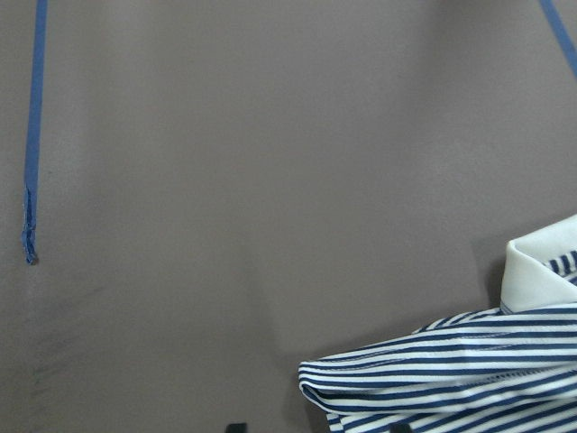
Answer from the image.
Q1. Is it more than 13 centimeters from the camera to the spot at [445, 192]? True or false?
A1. True

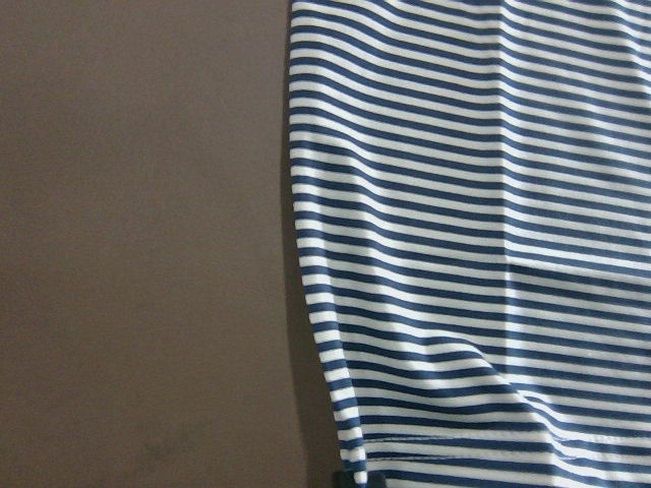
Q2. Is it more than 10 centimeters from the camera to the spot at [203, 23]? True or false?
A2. True

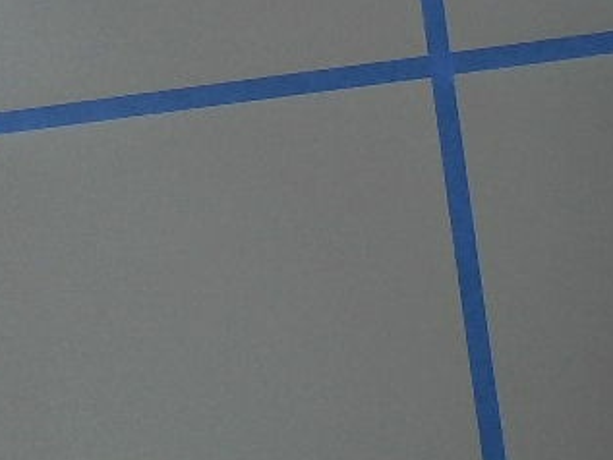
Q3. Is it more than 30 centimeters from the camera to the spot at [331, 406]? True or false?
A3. True

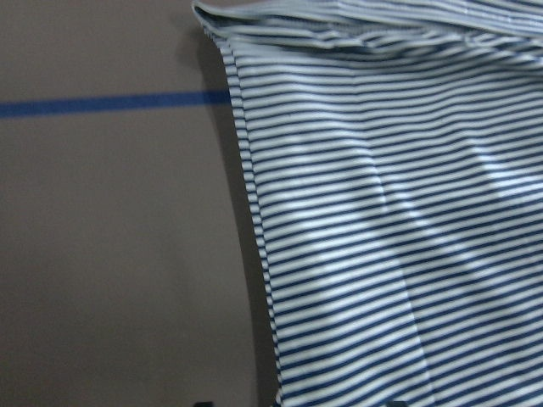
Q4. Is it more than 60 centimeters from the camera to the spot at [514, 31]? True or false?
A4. False

